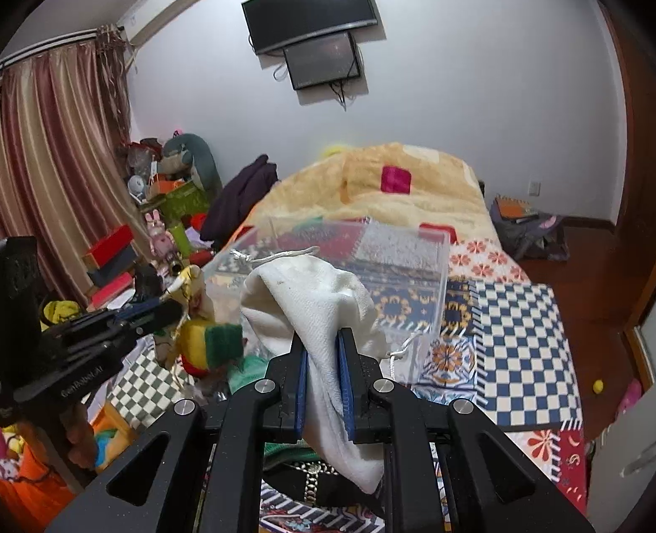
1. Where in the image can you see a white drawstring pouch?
(309, 298)
